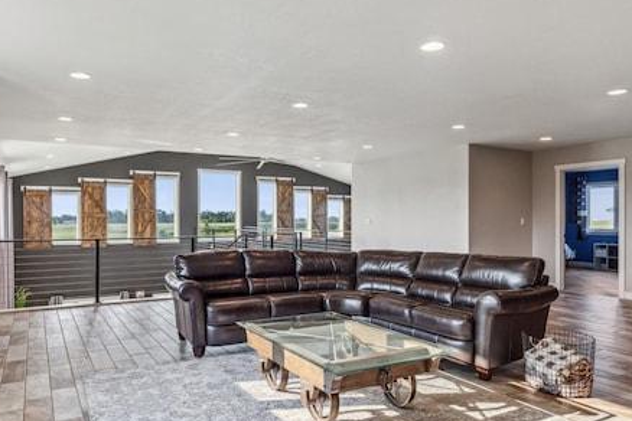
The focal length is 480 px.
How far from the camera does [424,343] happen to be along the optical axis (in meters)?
3.11

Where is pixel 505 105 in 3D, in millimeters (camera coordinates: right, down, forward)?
(2006, -1106, 5133)

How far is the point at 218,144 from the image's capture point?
8.01 metres

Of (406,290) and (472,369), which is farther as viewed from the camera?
(406,290)

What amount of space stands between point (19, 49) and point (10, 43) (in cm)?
11

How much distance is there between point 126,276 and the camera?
11523mm

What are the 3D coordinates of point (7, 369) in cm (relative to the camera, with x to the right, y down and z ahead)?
(-250, 129, 376)

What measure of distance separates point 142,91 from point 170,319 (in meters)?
2.73

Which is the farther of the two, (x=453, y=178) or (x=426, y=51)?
(x=453, y=178)

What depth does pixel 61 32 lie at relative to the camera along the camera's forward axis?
10.0 feet

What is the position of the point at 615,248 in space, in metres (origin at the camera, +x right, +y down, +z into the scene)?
(6.96, 0.90, 11.32)

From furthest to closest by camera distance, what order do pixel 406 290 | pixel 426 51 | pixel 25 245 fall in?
pixel 25 245, pixel 406 290, pixel 426 51

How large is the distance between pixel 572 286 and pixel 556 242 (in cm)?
105

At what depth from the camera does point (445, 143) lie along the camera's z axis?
7.58 m

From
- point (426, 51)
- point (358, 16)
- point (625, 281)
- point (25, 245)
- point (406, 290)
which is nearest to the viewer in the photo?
point (358, 16)

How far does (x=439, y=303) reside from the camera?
4.48 meters

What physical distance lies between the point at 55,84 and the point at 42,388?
261cm

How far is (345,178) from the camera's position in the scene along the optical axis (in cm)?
1424

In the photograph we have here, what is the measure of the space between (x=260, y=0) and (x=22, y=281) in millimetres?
10551

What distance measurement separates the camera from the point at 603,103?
5.02 m

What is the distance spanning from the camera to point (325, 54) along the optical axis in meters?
3.50

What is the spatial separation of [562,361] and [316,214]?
11285 mm

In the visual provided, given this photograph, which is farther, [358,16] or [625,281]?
[625,281]
